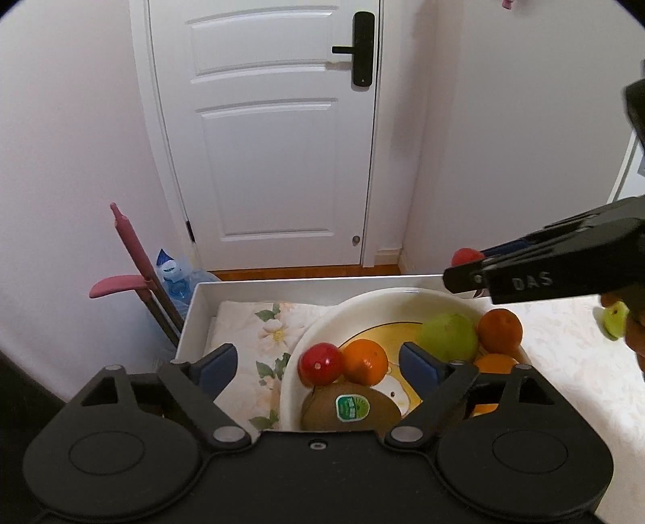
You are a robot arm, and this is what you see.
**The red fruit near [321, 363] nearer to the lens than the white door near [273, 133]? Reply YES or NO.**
YES.

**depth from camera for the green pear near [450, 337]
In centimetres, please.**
19.9 centimetres.

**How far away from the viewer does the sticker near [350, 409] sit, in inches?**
6.7 inches.

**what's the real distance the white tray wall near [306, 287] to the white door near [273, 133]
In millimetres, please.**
879 millimetres.

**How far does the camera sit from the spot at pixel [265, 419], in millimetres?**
197 millimetres.

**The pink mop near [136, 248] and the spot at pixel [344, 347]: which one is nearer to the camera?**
The spot at pixel [344, 347].

